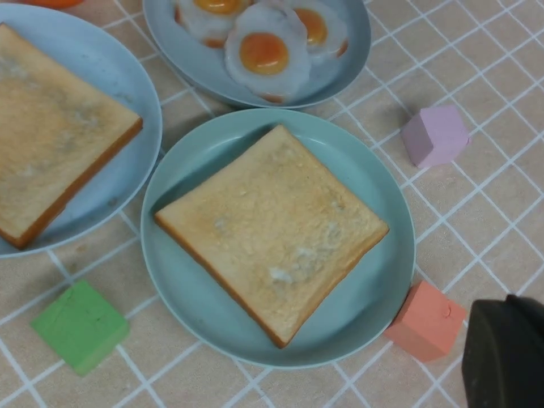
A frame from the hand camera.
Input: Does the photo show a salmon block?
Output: Yes.
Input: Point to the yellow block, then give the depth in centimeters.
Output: I can't answer that: there isn't a yellow block in the photo.
